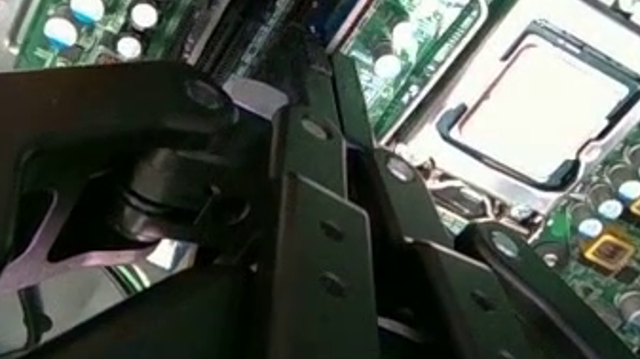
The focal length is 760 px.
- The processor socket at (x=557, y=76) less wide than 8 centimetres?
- yes
